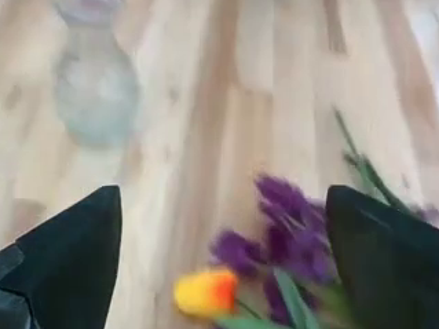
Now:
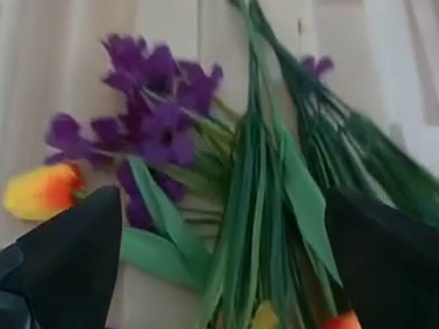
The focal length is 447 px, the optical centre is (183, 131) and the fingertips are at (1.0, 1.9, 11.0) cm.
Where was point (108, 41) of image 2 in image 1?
[258, 179]
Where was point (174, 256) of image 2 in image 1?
out of view
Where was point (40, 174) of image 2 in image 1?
[204, 276]
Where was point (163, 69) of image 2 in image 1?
[298, 204]
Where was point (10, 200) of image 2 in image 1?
[178, 295]
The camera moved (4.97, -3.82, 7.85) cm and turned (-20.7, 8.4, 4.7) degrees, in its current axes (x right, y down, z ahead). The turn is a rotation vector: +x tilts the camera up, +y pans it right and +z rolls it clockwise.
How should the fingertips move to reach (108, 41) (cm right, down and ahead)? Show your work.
Match in image 1: (258, 179)
Lens distortion: small
Without the rotation = (258, 179) rotated by (20.7, -8.4, -4.7) degrees = (189, 11)
Parallax in x = 189 - 108 = 81 px
Pixels from centre = 189 - 183 = 6 px
Depth = (focal length * move right - pixels from centre * move ahead) / parallax = (447 * 4.97 - 6 * 7.85) / 81 = (2221.59 - 47.1) / 81 = 2174.49 / 81 = 26.8 cm
Right of the camera = (x - centre x) * depth / focal length = (108 - 183) * 26.8 / 447 = -4.5 cm
Down from the camera = (y - centre y) * depth / focal length = (41 - 131) * 26.8 / 447 = -5.4 cm
Offset = (right, down, depth) - fingertips = (-4.5, -5.4, 26.8) - (1.0, 1.9, 11.0) = (-5.5, -7.3, 15.8) cm
Between the fingers? no
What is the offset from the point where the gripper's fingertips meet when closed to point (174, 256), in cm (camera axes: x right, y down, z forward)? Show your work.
Match in image 1: out of view, so can't triangulate
Depth: about 23.2 cm
Right of the camera = (x - centre x) * depth / focal length = (174 - 183) * 23.2 / 447 = -0.5 cm
Down from the camera = (y - centre y) * depth / focal length = (256 - 131) * 23.2 / 447 = 6.5 cm
Offset = (right, down, depth) - fingertips = (-0.5, 6.5, 23.2) - (1.0, 1.9, 11.0) = (-1.5, 4.6, 12.2) cm
Between the fingers? no
